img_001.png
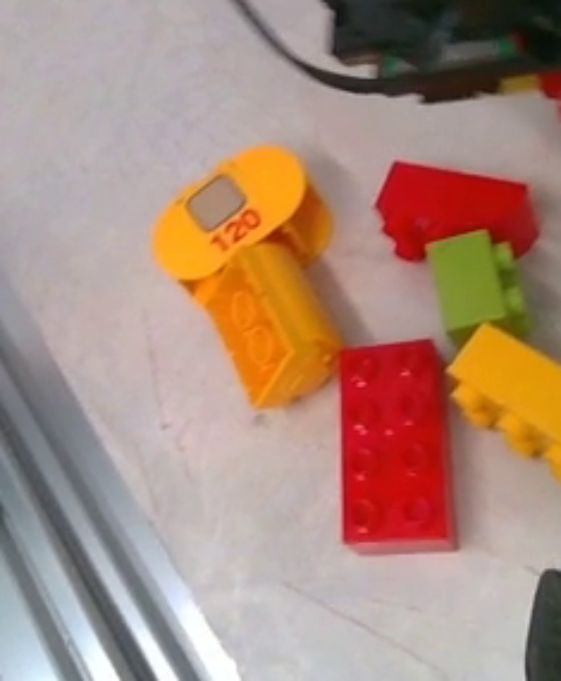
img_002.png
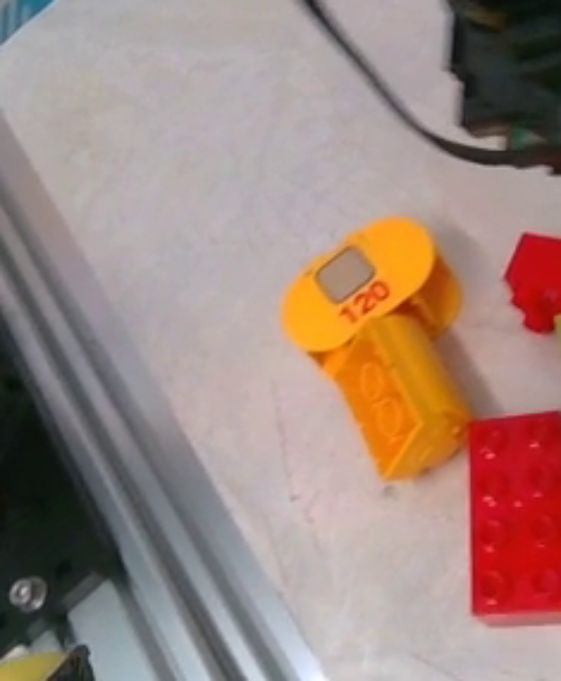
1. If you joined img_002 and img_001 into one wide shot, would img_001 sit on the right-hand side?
yes
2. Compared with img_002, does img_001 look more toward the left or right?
right
